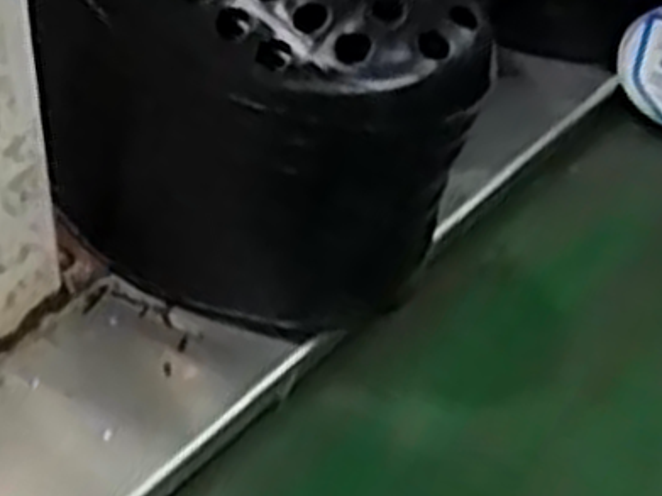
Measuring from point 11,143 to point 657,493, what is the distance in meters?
0.23

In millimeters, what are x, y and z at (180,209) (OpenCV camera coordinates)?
(-48, -12, 414)

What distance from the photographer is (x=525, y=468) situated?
438 mm

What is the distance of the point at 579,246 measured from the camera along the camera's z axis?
0.50 m

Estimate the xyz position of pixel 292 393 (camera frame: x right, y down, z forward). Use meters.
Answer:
(-0.014, 0.048, 0.444)

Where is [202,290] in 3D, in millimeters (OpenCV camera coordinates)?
(-43, 14, 433)

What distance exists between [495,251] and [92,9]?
0.18 m

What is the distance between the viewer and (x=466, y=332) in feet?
1.54

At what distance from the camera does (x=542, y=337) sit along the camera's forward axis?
0.47m

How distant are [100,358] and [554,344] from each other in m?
0.16

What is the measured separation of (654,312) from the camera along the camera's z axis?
48.6 cm

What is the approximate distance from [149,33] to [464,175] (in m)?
0.15

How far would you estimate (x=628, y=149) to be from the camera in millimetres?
529

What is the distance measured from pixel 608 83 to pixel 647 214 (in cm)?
5.4

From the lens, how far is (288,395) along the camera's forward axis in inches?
17.40

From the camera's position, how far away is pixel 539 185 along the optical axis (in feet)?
1.67

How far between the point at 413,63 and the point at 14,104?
114 mm

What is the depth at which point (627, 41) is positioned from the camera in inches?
20.34
